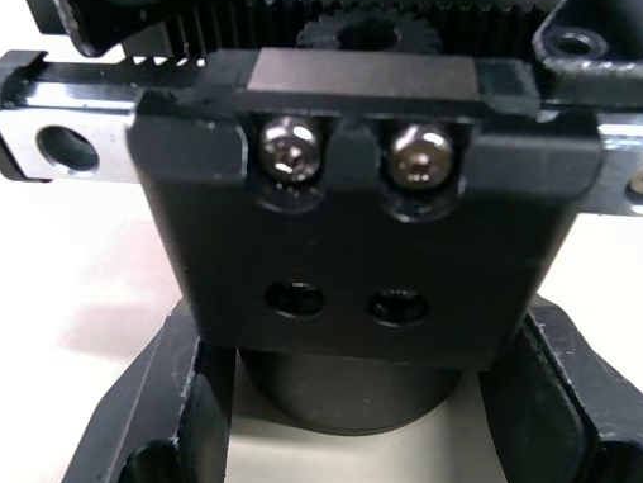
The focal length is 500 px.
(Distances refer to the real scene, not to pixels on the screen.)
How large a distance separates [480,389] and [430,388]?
0.076 ft

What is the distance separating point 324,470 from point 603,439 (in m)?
0.045

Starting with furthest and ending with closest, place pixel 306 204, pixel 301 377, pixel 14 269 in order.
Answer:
1. pixel 14 269
2. pixel 301 377
3. pixel 306 204

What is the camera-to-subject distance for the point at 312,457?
0.084 metres

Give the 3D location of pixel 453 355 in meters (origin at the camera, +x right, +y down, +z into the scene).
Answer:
(0.014, 0.013, 0.055)

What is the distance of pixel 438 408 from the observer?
0.090 metres

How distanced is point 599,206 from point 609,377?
2.2 centimetres

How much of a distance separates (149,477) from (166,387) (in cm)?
1.0

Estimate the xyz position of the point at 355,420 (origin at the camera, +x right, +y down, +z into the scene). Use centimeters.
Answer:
(0.5, 2.7, 7.6)

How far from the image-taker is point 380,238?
47mm

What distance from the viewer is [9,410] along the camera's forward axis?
0.294ft

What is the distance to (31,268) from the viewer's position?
0.112 meters

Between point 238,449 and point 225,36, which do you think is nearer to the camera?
point 225,36

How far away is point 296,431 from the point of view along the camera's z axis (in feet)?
0.285

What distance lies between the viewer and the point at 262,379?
3.09 inches

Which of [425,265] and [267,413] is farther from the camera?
[267,413]

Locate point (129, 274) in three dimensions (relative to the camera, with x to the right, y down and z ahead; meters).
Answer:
(-0.043, 0.007, 0.110)

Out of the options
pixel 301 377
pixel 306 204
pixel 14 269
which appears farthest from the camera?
pixel 14 269

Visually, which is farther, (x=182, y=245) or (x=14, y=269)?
(x=14, y=269)

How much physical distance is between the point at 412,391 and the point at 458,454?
2.3 cm

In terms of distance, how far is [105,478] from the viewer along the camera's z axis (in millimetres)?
52

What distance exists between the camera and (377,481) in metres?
0.082
